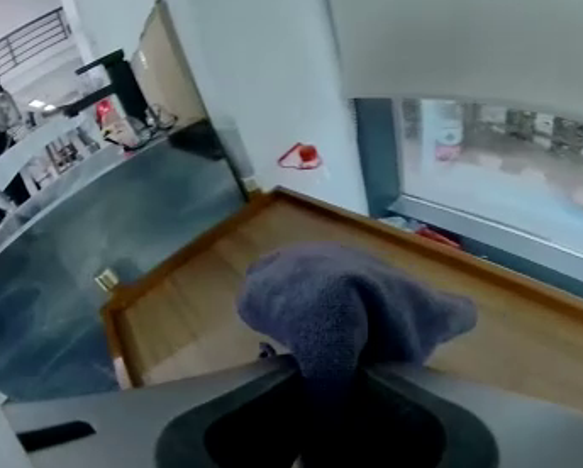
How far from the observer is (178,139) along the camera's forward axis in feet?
1.045

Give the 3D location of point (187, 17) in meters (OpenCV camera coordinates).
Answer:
(-0.155, -0.293, 0.284)

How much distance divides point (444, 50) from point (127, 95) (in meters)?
0.552

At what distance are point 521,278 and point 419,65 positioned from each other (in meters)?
0.307

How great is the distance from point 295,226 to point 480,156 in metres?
0.731

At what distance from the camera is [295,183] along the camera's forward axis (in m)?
0.418

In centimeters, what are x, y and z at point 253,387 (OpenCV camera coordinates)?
(-1.4, 4.9, 7.6)

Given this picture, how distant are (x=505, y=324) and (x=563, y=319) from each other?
0.175 ft

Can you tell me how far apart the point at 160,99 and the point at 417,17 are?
0.569 m

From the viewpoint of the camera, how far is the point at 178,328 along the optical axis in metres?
0.246

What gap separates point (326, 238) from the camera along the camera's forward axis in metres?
0.290

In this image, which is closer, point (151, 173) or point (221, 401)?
point (221, 401)

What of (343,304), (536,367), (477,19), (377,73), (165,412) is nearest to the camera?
(165,412)

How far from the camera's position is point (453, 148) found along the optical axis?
689mm

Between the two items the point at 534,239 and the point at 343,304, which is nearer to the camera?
the point at 343,304

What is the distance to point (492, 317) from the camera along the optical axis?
0.159 metres

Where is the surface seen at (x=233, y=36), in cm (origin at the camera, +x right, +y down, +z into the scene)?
(-9.1, -27.4, 30.7)

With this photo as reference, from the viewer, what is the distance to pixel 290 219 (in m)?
0.336

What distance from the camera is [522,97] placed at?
0.202 meters

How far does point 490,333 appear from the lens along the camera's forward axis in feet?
0.497

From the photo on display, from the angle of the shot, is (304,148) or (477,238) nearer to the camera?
(304,148)

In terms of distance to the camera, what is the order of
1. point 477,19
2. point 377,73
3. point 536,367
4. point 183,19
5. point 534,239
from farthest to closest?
1. point 534,239
2. point 377,73
3. point 183,19
4. point 477,19
5. point 536,367

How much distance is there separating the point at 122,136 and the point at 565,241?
0.847m
